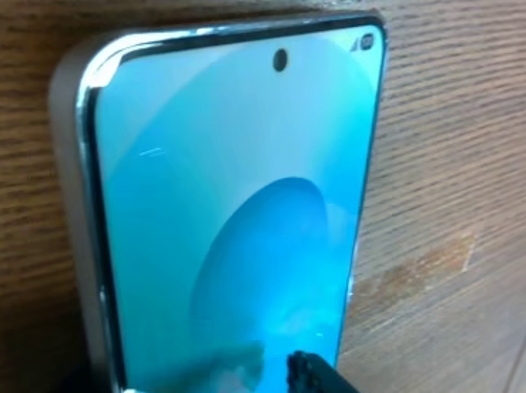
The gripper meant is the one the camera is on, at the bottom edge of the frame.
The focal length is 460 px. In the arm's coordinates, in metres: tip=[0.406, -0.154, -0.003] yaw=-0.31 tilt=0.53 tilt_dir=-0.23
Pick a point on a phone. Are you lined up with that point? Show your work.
Phone: at (214, 116)
Going straight down, the gripper lands at: (205, 373)
Gap right in the picture ≈ -0.003 m
Gap up in the picture ≈ 0.054 m
Picture right, in the arm's axes = (cos(yaw), sin(yaw)) = (cos(-0.31), sin(-0.31)) = (0.952, -0.305)
Picture up, in the arm's axes = (-sin(yaw), cos(yaw)) = (0.305, 0.952)
Move = gap right · picture right + gap up · picture up = -0.003 · (0.952, -0.305) + 0.054 · (0.305, 0.952) = (0.014, 0.052) m
Goal = tip + move = (0.406, -0.154) + (0.014, 0.052) = (0.420, -0.102) m
Distance to move = √(0.014² + 0.052²) = 0.054 m
Lined up (within 0.02 m)? 0.054 ≥ 0.02, so no
